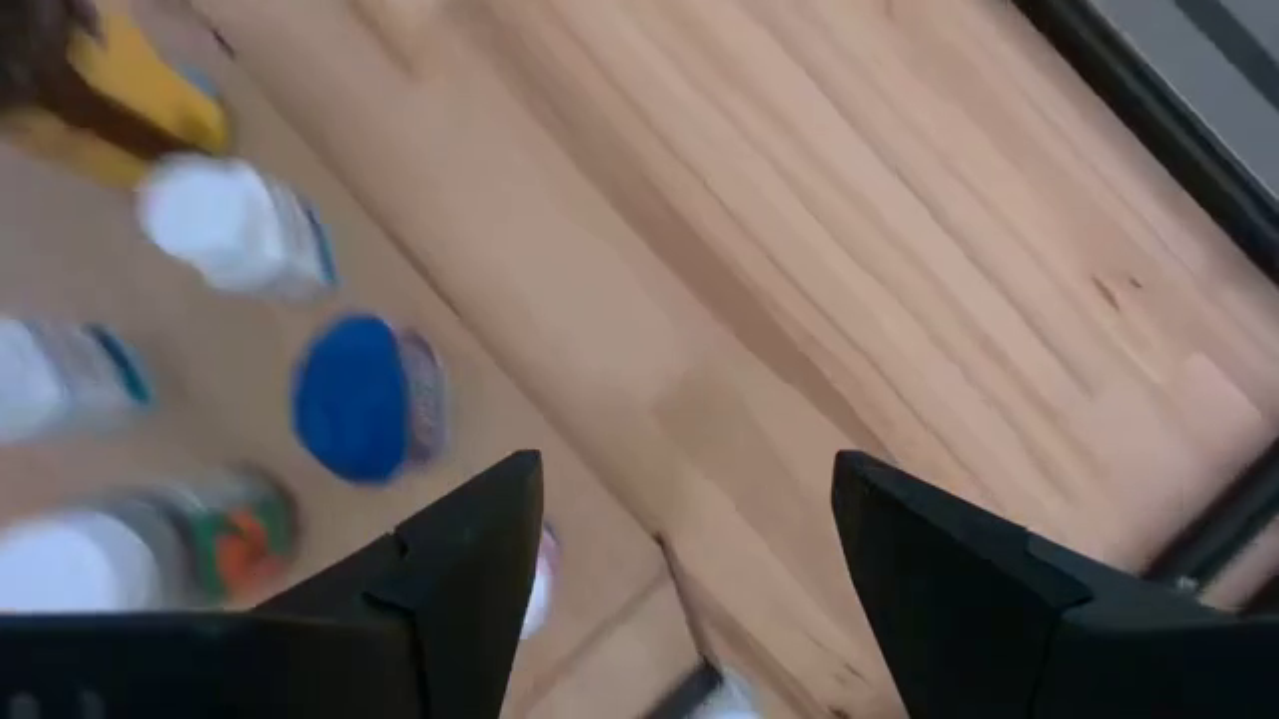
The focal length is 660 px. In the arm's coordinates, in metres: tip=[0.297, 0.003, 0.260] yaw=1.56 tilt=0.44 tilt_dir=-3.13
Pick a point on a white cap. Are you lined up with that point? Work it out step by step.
White cap: pixel (32, 388)
Going straight down, the gripper lands at: (660, 433)
Gap right in the picture ≈ -0.261 m
Gap up in the picture ≈ 0.021 m
Picture right, in the arm's axes = (cos(yaw), sin(yaw)) = (cos(1.56), sin(1.56)) = (0.011, 1.000)
Picture up, in the arm's axes = (-sin(yaw), cos(yaw)) = (-1.000, 0.011)
Move = gap right × picture right + gap up × picture up = -0.261 × (0.011, 1.000) + 0.021 × (-1.000, 0.011) = (-0.024, -0.261) m
New position = tip + move = (0.297, 0.003) + (-0.024, -0.261) = (0.273, -0.258) m
Distance to move = √((-0.024)² + (-0.261)²) = 0.262 m
Lined up (within 0.02 m)? 0.262 ≥ 0.02, so no
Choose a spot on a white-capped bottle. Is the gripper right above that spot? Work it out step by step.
White-capped bottle: pixel (228, 220)
Going straight down, the gripper lands at: (660, 433)
Gap right in the picture ≈ -0.174 m
Gap up in the picture ≈ 0.087 m
Picture right, in the arm's axes = (cos(yaw), sin(yaw)) = (cos(1.56), sin(1.56)) = (0.011, 1.000)
Picture up, in the arm's axes = (-sin(yaw), cos(yaw)) = (-1.000, 0.011)
Move = gap right × picture right + gap up × picture up = -0.174 × (0.011, 1.000) + 0.087 × (-1.000, 0.011) = (-0.089, -0.173) m
New position = tip + move = (0.297, 0.003) + (-0.089, -0.173) = (0.208, -0.170) m
Distance to move = √((-0.089)² + (-0.173)²) = 0.195 m
Lined up (within 0.02 m)? 0.195 ≥ 0.02, so no
